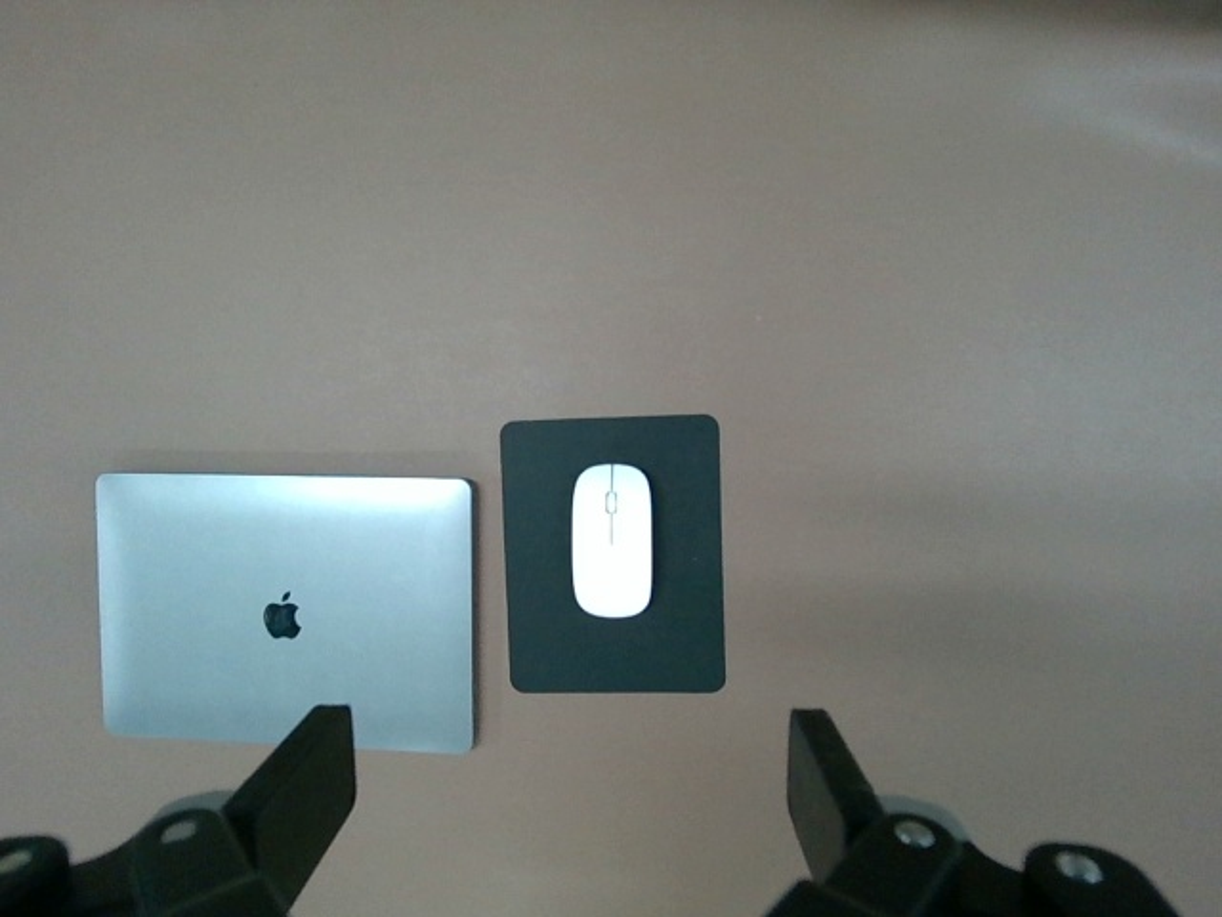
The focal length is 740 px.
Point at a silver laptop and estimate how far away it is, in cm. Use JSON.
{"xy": [264, 600], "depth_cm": 57.4}
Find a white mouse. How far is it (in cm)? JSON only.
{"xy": [613, 501], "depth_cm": 53.9}
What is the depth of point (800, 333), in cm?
54.2
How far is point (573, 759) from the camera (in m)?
0.570
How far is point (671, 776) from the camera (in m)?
0.565
